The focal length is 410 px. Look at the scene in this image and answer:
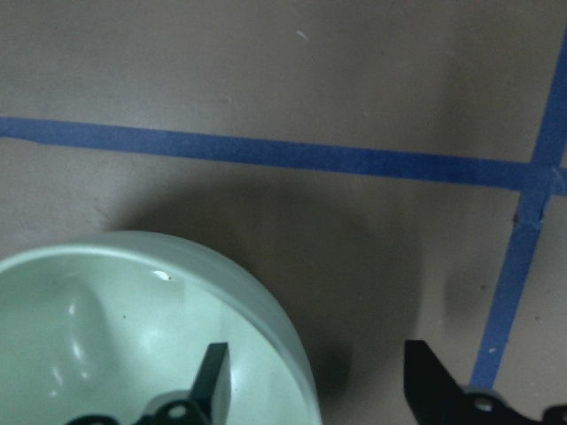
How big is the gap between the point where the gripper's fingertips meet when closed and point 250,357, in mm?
32

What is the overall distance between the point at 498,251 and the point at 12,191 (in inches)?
7.94

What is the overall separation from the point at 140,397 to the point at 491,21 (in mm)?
210

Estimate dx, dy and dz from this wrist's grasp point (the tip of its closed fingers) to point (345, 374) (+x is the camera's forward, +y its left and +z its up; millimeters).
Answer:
(25, -15, -15)

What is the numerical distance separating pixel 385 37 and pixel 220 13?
0.058m

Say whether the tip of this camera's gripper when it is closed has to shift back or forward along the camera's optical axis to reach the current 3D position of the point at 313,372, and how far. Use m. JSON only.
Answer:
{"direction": "forward", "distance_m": 0.027}

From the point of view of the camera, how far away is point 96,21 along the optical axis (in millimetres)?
150

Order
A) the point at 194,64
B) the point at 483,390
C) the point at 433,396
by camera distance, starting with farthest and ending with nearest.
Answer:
the point at 483,390, the point at 194,64, the point at 433,396

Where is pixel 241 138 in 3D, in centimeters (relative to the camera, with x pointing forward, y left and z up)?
(15.6, 1.7, 2.8)

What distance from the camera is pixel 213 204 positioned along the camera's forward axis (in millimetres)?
167

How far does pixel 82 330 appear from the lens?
0.184 metres

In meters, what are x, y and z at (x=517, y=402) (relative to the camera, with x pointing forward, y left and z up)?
(0.178, -0.101, -0.083)

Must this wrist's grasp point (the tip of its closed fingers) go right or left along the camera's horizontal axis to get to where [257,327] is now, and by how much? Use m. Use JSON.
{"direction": "left", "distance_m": 0.020}

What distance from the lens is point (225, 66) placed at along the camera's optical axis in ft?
0.489

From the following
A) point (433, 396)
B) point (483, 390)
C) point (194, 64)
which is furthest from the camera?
point (483, 390)

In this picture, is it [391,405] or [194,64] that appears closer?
[194,64]

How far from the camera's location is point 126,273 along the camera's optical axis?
0.579ft

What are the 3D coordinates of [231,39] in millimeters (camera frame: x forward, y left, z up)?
(146, 19, 61)

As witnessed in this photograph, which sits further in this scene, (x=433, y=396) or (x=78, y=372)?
(x=78, y=372)

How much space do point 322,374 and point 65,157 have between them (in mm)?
145

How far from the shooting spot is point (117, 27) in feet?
0.490

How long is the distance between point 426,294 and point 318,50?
0.338 ft

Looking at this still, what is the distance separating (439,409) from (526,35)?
0.391 feet

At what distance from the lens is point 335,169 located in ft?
0.510

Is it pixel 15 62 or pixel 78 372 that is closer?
pixel 15 62

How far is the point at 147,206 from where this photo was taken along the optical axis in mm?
171

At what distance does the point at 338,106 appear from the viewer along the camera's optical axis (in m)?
0.148
